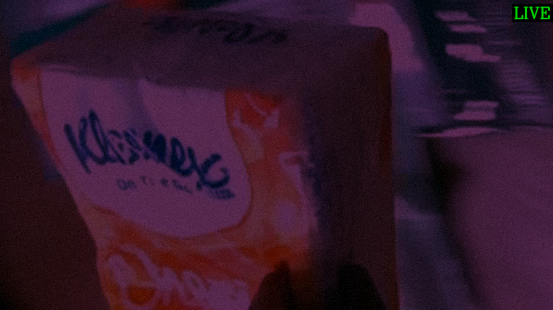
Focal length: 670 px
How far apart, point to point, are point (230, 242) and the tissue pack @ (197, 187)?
0.009 meters
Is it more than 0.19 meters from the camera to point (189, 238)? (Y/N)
N
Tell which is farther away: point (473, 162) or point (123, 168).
point (473, 162)
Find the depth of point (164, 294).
0.108 meters
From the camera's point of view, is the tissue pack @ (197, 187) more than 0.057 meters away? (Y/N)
Y
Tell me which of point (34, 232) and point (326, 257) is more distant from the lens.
point (34, 232)
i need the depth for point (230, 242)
0.094 meters
